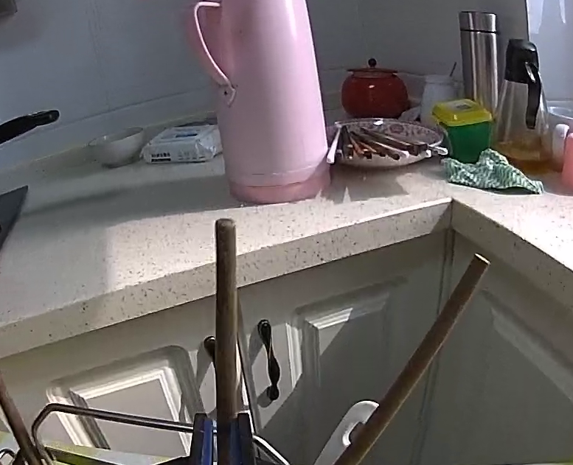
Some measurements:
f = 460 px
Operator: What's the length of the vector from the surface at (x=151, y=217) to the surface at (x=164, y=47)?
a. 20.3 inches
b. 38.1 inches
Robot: a. 20.3 inches
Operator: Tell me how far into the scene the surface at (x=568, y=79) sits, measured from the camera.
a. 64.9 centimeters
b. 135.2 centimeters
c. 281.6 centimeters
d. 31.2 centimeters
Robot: a. 64.9 centimeters
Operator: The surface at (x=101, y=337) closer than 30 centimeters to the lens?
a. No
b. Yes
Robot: a. No
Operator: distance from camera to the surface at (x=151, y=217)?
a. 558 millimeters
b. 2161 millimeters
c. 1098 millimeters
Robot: a. 558 millimeters
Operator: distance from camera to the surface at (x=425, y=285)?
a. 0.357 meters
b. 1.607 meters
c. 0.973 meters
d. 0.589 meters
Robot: d. 0.589 meters
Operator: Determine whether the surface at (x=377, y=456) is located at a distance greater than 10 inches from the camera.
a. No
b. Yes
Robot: b. Yes
